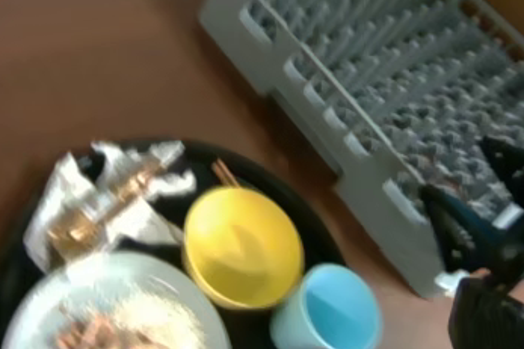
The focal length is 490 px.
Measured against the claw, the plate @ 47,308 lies left.
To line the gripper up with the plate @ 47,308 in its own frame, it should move 139 millimetres to the left and 230 millimetres down.
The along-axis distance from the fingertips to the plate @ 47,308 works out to 225 millimetres.
